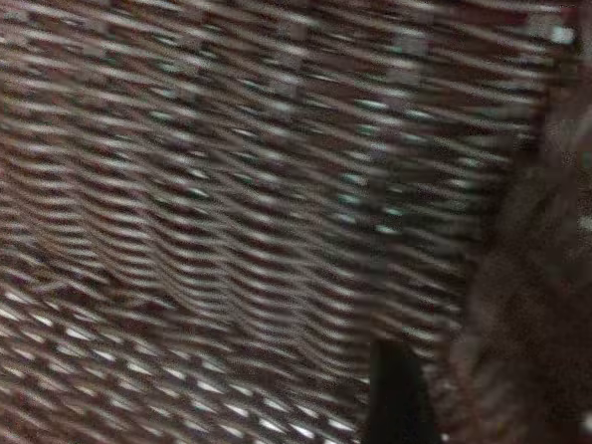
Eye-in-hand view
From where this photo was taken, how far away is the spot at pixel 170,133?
0.158 meters
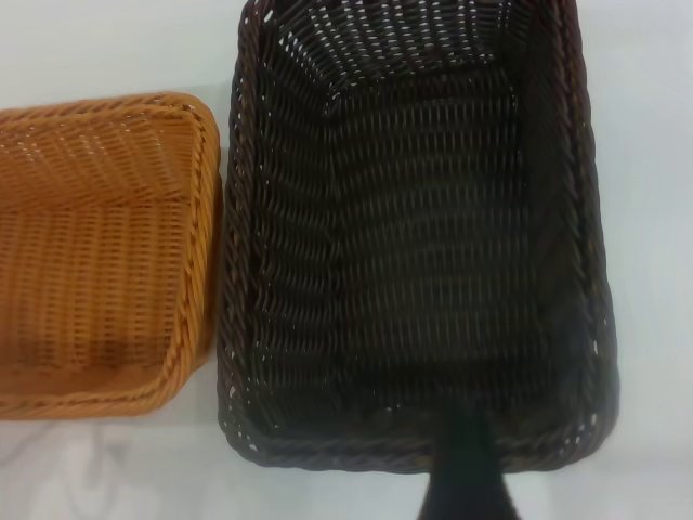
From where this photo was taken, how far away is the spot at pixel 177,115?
0.402 meters
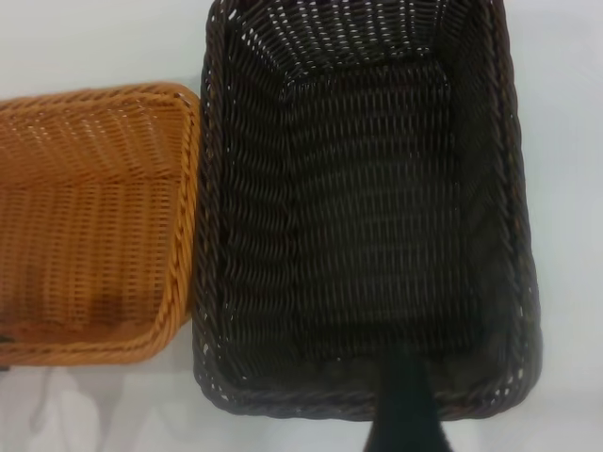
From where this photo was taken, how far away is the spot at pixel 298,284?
0.413 meters
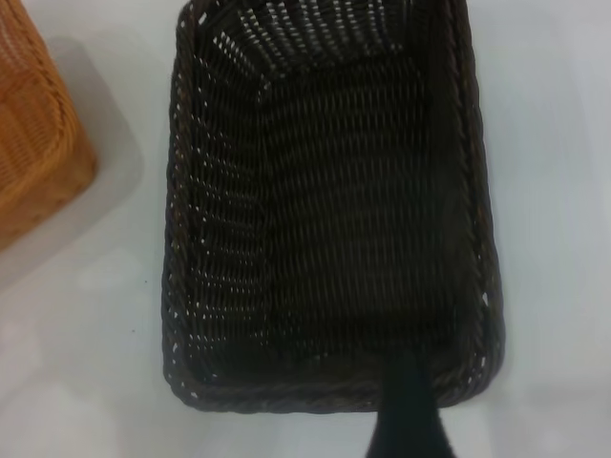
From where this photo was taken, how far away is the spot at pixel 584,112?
0.406 meters
